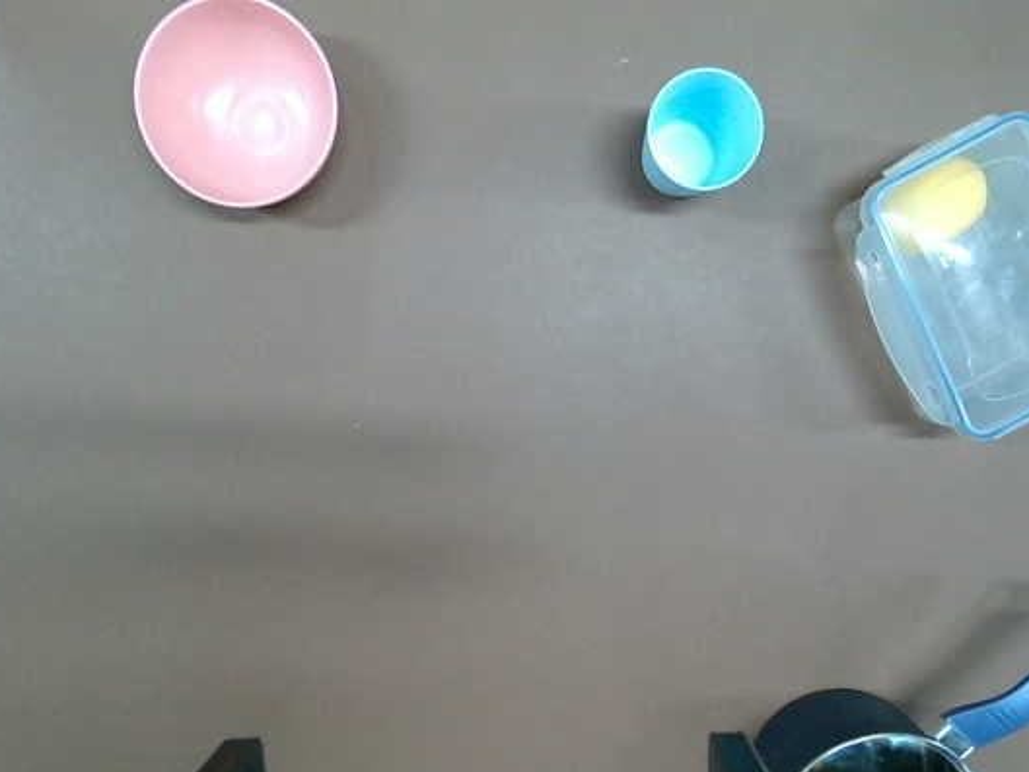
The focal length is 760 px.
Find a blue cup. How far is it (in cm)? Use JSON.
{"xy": [705, 121], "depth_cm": 54.4}
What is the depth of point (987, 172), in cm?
51.9
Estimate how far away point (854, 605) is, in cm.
63.2
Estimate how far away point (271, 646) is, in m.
0.625
